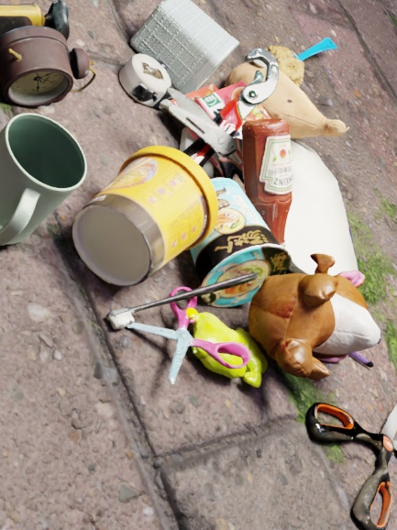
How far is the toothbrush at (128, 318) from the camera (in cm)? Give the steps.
Edges: (108, 323), (257, 273)
True size across the line of sight ≈ 16.2 cm
Size in pixels = √((257 − 108)² + (323 − 273)²) = 157 px
Focal length ≈ 840 px
Distance = focal length × true size / size in pixels = 840 × 16.2 / 157 = 86.7 cm
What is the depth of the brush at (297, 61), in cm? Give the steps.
Edges: (290, 78), (330, 38)
True size across the line of sight ≈ 9.9 cm
Size in pixels = √((330 − 290)² + (78 − 38)²) = 57 px
Distance = focal length × true size / size in pixels = 840 × 9.9 / 57 = 145.9 cm
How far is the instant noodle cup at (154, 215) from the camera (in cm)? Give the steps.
Edges: (91, 272), (199, 164)
True size across the line of sight ≈ 15.6 cm
Size in pixels = √((199 − 91)² + (272 − 164)²) = 153 px
Distance = focal length × true size / size in pixels = 840 × 15.6 / 153 = 85.6 cm
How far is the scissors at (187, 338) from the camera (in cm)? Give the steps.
Edges: (125, 324), (250, 360)
True size across the line of sight ≈ 13.2 cm
Size in pixels = √((250 − 125)² + (360 − 324)²) = 130 px
Distance = focal length × true size / size in pixels = 840 × 13.2 / 130 = 85.3 cm
